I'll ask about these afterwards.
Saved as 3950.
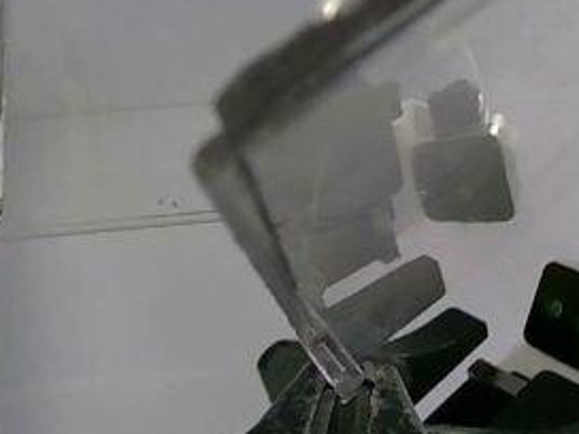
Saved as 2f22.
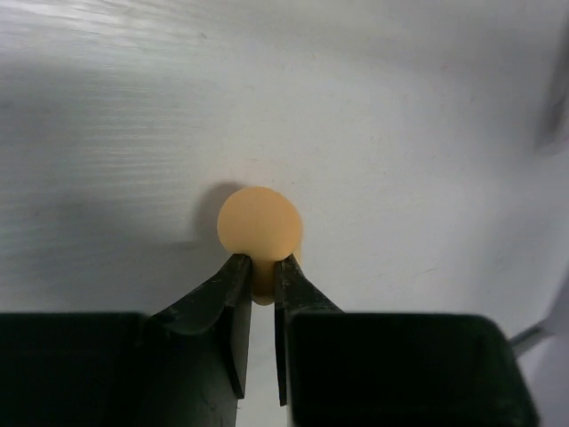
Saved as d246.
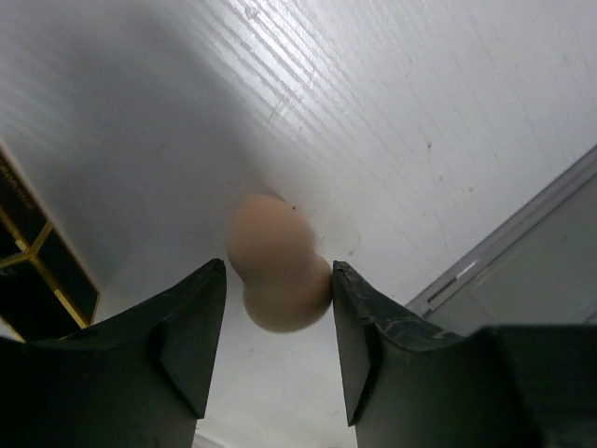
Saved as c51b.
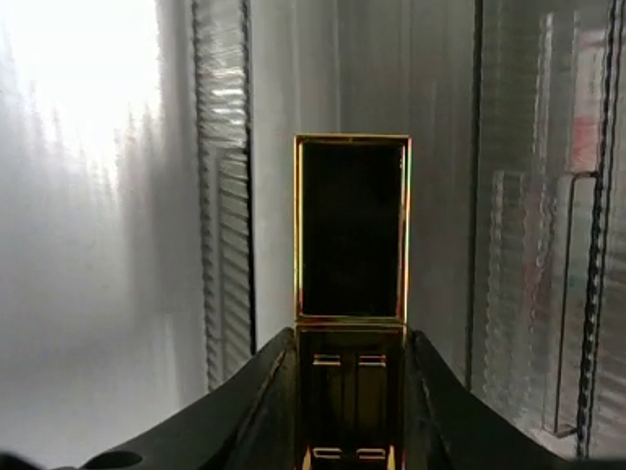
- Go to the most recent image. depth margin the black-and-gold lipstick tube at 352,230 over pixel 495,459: 5.4 centimetres
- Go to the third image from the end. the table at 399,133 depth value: 20.0 centimetres
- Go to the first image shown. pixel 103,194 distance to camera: 76.7 centimetres
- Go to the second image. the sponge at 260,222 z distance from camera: 13.8 centimetres
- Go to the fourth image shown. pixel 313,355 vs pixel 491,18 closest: pixel 313,355
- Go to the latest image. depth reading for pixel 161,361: 22.1 centimetres
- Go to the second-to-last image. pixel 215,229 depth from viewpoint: 15.2 centimetres
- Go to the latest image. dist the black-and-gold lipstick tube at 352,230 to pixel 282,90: 10.9 centimetres
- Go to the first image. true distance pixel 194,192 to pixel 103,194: 8.1 centimetres
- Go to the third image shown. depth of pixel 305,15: 12.3 centimetres
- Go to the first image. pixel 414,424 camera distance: 10.6 centimetres
